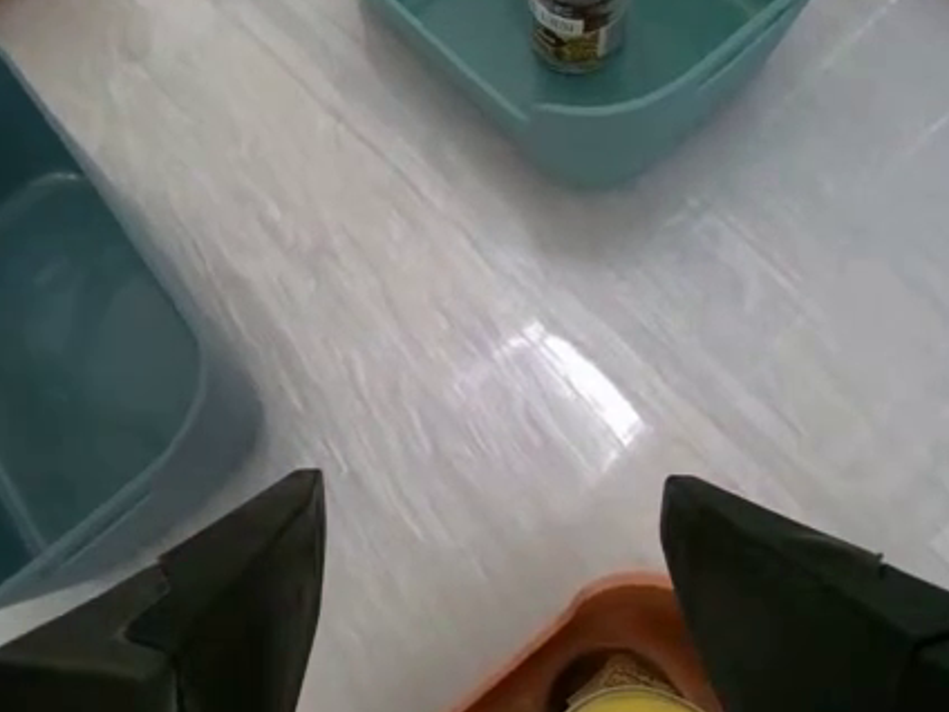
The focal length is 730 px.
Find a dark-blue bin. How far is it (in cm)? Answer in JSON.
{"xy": [45, 395], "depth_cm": 32.7}
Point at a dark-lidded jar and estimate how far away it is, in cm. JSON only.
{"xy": [578, 52], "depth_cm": 30.4}
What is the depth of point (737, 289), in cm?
28.9
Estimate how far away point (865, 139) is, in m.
0.294
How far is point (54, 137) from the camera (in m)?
0.328
